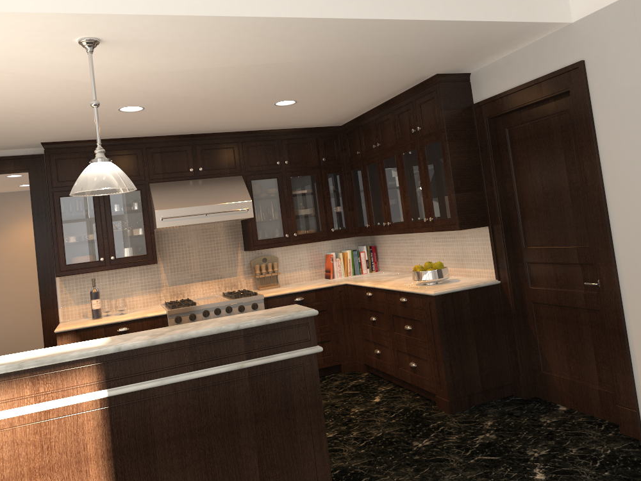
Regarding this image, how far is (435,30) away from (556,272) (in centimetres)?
196

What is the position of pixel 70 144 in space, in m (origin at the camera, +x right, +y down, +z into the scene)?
(-2.36, -0.90, 5.29)

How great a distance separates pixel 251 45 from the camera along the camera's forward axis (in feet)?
10.4

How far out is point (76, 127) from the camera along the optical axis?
4767 millimetres

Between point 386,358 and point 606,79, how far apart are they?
3.05 metres

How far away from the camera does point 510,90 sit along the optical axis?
160 inches

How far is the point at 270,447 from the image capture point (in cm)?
284

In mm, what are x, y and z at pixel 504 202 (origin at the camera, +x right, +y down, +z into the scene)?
(1449, -301, 4436)

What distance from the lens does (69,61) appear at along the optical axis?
10.1ft

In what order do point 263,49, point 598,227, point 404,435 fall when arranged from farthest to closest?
1. point 404,435
2. point 598,227
3. point 263,49

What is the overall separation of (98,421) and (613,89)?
10.8 feet

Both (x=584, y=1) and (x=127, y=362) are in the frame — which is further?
(x=584, y=1)

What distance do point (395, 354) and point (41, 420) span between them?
3205 millimetres

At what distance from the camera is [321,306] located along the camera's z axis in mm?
5822

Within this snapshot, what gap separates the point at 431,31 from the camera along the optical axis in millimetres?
3317

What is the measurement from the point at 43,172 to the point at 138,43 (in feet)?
10.1

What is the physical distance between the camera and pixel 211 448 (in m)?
2.74

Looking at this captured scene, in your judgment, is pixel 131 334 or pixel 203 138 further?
pixel 203 138

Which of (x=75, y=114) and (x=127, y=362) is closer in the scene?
(x=127, y=362)

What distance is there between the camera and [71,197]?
5.30 meters

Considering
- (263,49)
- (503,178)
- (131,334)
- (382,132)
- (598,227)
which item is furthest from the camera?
(382,132)

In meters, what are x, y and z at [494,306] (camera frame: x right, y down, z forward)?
(1.38, 0.52, 4.53)

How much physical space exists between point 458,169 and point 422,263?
142cm
